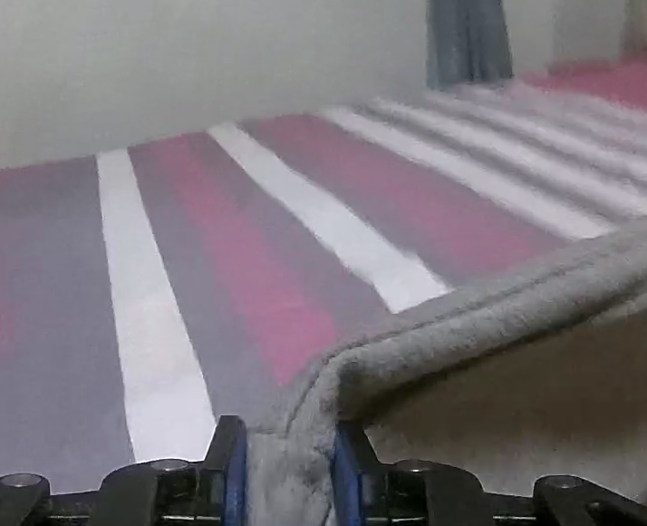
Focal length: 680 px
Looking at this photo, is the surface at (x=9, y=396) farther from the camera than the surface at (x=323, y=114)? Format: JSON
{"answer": false}
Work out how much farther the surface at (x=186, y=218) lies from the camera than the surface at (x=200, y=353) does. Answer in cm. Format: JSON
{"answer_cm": 24.7}
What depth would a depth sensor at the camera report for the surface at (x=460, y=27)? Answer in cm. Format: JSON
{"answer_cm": 187.5}
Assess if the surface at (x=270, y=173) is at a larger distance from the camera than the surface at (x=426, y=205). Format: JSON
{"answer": true}
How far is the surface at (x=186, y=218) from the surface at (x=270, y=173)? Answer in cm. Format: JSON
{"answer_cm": 14.7}
